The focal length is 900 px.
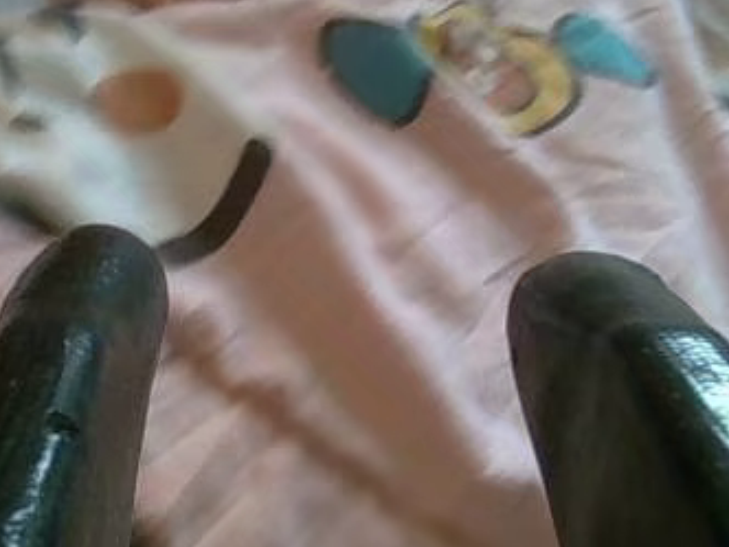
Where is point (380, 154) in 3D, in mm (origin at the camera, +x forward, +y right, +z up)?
(322, 5, 43)

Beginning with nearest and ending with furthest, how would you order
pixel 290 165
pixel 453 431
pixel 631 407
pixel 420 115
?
pixel 631 407 < pixel 453 431 < pixel 290 165 < pixel 420 115

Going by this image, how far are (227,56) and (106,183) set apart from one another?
0.10m

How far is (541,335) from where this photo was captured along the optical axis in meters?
0.10

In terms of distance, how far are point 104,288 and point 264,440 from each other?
16.7cm

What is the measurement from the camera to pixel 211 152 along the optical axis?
281 millimetres

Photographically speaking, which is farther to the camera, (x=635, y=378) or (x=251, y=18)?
(x=251, y=18)

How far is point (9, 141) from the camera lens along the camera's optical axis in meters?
0.24

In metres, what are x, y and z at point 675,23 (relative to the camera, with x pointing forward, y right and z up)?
(0.426, 0.145, 0.118)

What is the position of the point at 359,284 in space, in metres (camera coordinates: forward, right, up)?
(0.274, -0.003, -0.003)

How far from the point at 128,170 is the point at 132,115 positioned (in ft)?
0.08

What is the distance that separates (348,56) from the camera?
1.145 ft

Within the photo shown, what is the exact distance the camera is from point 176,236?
260mm

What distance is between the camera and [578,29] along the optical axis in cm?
40.1

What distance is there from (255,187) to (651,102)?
19.5 centimetres

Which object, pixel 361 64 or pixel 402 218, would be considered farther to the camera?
pixel 361 64

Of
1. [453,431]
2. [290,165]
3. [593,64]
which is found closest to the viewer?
[453,431]

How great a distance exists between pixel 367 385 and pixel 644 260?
0.416ft

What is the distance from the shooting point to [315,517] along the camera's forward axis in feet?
0.79

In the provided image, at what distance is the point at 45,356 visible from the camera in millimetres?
68

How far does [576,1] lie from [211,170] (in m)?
0.22

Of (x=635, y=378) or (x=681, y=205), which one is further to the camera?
(x=681, y=205)

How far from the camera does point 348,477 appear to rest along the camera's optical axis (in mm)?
249
